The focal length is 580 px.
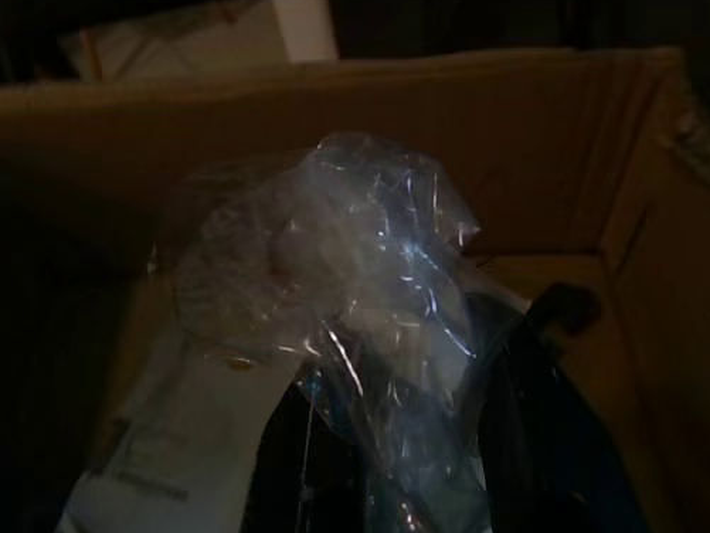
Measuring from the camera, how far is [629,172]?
1.011 ft

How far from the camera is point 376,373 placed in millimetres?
82

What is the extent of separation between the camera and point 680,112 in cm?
26.9

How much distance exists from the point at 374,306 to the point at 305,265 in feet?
0.06

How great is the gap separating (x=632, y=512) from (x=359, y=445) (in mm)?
34

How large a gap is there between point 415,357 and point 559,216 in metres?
0.28

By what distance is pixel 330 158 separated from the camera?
0.10 metres

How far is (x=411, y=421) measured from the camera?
0.267 ft

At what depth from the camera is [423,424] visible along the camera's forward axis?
0.08 meters

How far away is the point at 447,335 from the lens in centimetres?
8.4

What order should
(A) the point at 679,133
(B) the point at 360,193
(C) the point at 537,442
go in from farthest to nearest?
(A) the point at 679,133
(B) the point at 360,193
(C) the point at 537,442

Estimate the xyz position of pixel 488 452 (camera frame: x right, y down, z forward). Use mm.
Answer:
(19, 26, 82)

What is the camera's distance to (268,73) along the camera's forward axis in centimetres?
28.6

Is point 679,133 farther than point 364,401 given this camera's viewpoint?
Yes

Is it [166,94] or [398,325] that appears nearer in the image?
[398,325]

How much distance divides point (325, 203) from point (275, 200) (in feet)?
0.04

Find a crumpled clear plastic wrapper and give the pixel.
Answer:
[332,285]

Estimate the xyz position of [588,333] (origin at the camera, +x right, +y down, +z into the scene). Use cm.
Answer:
(14.1, 4.0, 34.4)
